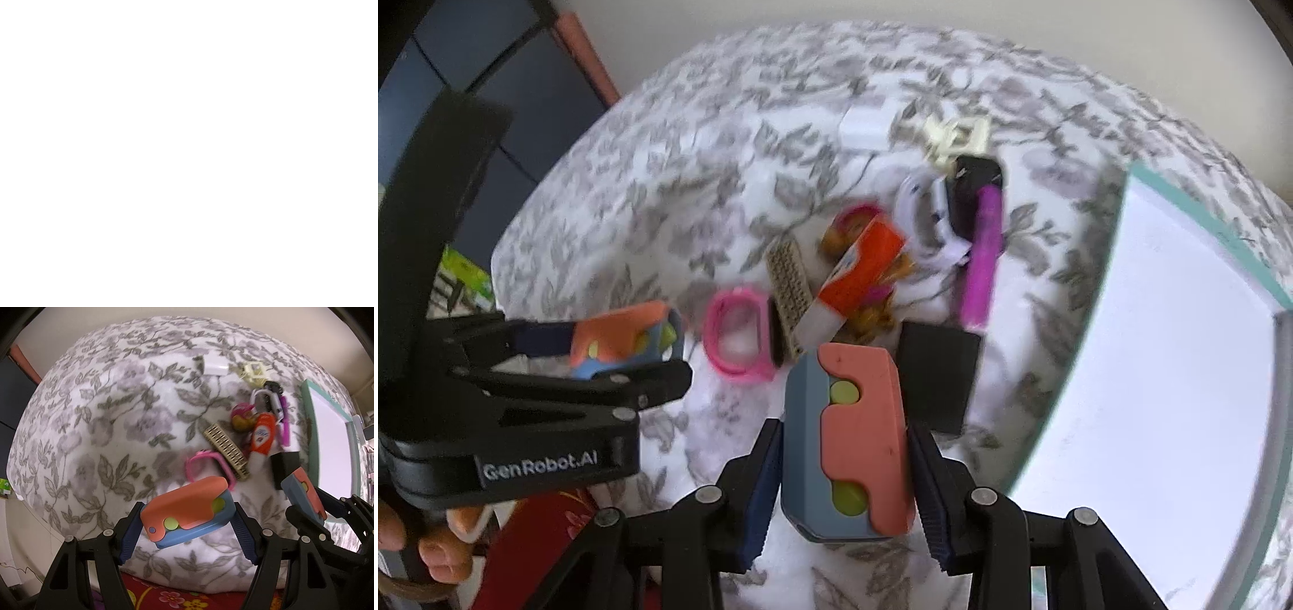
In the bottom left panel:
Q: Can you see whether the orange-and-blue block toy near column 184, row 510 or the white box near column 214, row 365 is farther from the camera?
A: The white box, I'd say.
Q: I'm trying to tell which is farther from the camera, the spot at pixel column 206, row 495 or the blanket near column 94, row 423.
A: Farther: the blanket near column 94, row 423
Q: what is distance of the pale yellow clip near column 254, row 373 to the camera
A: The depth is 193 mm.
